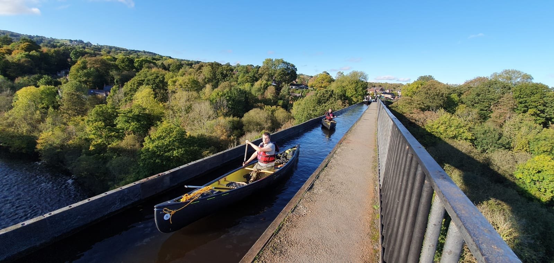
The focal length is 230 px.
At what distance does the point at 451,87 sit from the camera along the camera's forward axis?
46.7 metres

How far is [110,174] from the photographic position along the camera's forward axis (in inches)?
616

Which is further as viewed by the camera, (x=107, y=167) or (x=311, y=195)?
(x=107, y=167)

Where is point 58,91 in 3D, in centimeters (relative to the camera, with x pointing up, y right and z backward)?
(686, -3713, -3862)

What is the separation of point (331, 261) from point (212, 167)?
29.9 feet

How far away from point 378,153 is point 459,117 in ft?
87.9

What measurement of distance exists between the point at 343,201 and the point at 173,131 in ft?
40.4

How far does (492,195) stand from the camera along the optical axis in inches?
425

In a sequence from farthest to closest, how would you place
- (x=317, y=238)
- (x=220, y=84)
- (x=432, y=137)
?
(x=220, y=84)
(x=432, y=137)
(x=317, y=238)

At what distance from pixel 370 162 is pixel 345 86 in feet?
202

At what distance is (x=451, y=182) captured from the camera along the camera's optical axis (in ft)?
6.91

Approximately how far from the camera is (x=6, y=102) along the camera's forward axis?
32.9 metres

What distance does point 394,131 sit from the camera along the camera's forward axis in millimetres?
5797

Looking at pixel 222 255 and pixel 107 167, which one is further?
pixel 107 167

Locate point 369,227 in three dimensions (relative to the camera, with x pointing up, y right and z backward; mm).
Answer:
(-2525, 2439, -5973)

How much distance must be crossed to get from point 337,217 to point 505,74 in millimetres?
58756

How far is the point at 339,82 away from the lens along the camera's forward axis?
73750 millimetres

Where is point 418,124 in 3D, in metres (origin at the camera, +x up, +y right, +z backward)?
(0.83, 15.86, -25.45)

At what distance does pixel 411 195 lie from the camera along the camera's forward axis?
2920 mm

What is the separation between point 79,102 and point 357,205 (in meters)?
37.6

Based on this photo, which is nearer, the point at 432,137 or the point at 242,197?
the point at 242,197

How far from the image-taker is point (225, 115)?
3167 centimetres

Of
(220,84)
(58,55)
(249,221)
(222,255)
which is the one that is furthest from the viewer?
(58,55)
